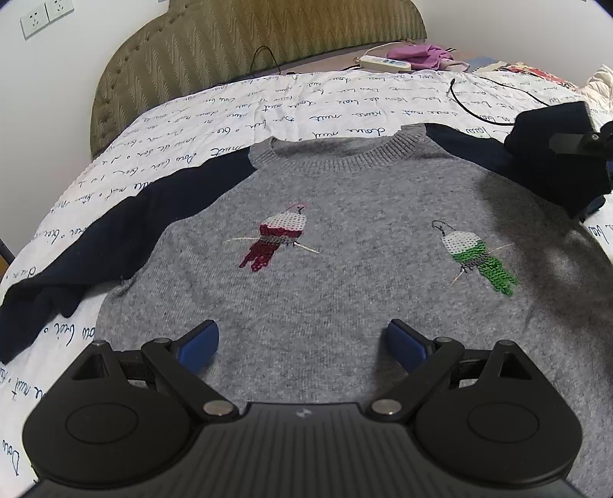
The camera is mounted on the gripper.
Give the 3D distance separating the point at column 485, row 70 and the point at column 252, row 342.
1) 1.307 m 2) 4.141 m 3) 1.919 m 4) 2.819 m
1)
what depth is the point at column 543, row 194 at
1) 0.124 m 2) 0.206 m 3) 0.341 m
2)
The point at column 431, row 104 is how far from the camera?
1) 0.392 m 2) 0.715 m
1)
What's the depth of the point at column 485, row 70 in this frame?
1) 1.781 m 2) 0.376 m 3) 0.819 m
3)
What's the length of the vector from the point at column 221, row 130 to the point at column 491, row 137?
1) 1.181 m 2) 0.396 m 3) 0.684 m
2)
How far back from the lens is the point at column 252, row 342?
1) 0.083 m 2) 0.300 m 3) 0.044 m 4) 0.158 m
4)
